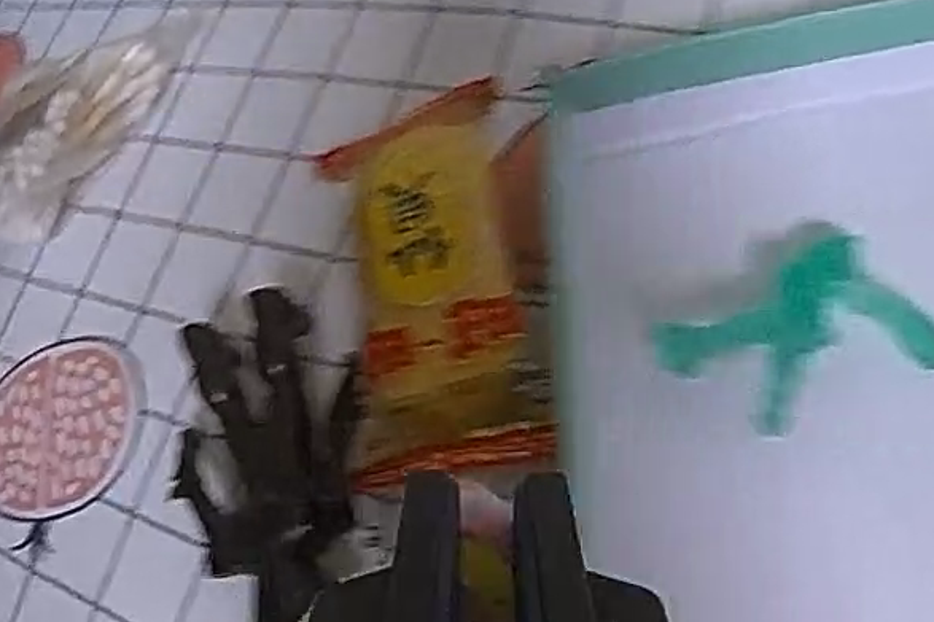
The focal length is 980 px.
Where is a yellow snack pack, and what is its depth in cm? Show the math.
Position in the image: (441, 298)
Endpoints: (360, 293), (513, 267)
Size in pixels = sqrt((513 - 360)^2 + (293 - 267)^2) = 155 px
Physical size ≈ 3.7 cm
Distance = focal length * physical size / size in pixels = 980 * 3.7 / 155 = 23.4 cm
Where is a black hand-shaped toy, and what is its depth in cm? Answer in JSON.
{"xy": [274, 425], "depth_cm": 23.3}
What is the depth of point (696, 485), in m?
0.208
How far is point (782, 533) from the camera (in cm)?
19.7
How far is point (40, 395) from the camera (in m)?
0.290
